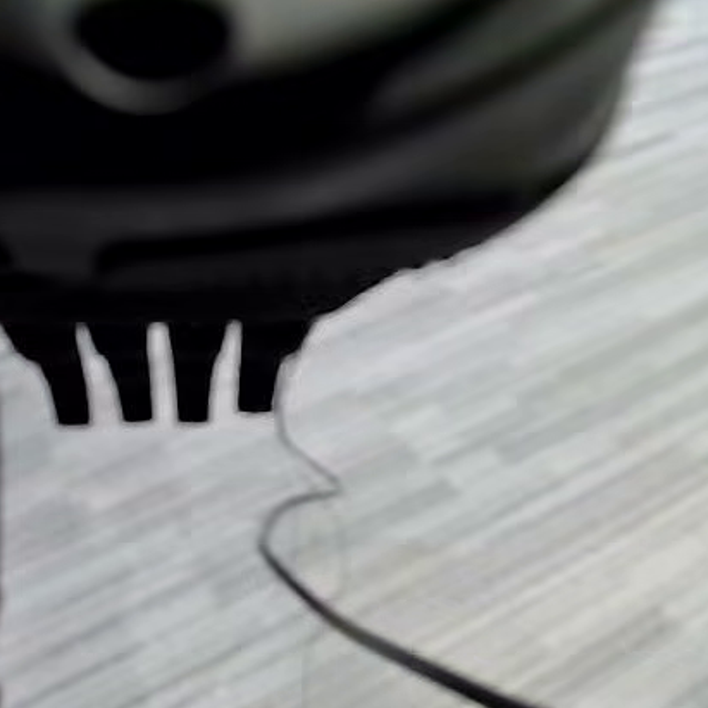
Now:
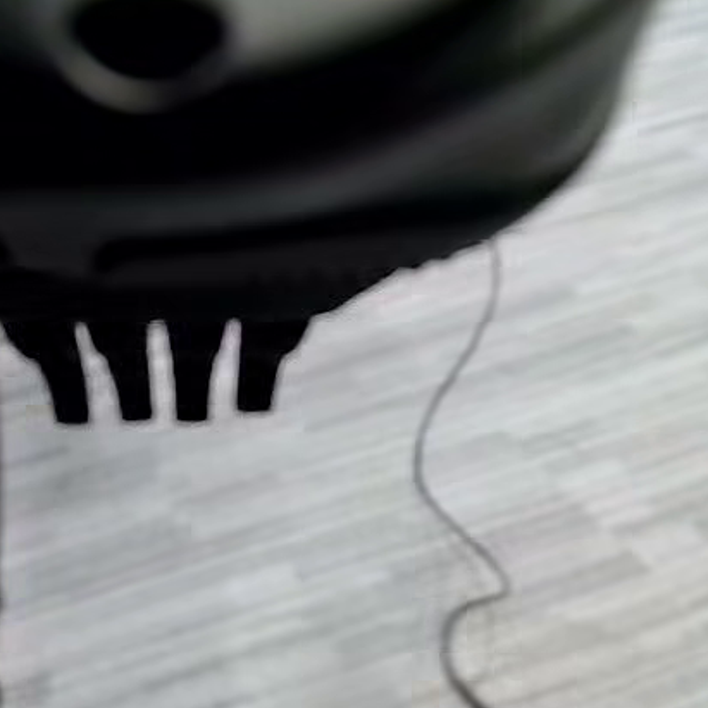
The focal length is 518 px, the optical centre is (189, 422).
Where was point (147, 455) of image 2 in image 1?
[37, 443]
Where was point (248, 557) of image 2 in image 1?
[136, 524]
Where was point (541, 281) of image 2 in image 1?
hidden
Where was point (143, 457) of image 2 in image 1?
[33, 445]
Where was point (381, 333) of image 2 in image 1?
hidden
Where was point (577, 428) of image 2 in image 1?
[406, 380]
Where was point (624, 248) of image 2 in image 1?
hidden
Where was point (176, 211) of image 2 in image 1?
on the gripper
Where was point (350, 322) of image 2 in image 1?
hidden
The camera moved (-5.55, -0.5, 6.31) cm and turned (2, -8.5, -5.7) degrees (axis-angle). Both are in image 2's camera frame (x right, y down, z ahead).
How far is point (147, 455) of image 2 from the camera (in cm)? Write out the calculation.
Same point in image 1: (37, 443)
Lens distortion: small
Without the rotation = (37, 443) rotated by (-2, 8.5, 5.7) degrees = (115, 449)
Disparity in x = 115 - 147 = -32 px
Pixels from centre = 115 - 189 = -74 px
Depth = (focal length · move right - pixels from centre · move ahead) / disparity = (518 · (-5.55) - (-74) · 6.31) / (-32) = (-2874.9 - (-466.94)) / (-32) = -2407.96 / (-32) = 75.2 cm
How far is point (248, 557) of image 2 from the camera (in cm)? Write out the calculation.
Same point in image 1: (136, 524)
Lens distortion: small
Without the rotation = (136, 524) rotated by (-2, 8.5, 5.7) degrees = (202, 540)
Disparity in x = 202 - 248 = -46 px
Pixels from centre = 202 - 189 = 13 px
Depth = (focal length · move right - pixels from centre · move ahead) / disparity = (518 · (-5.55) - 13 · 6.31) / (-46) = (-2874.9 - 82.03) / (-46) = -2956.93 / (-46) = 64.3 cm
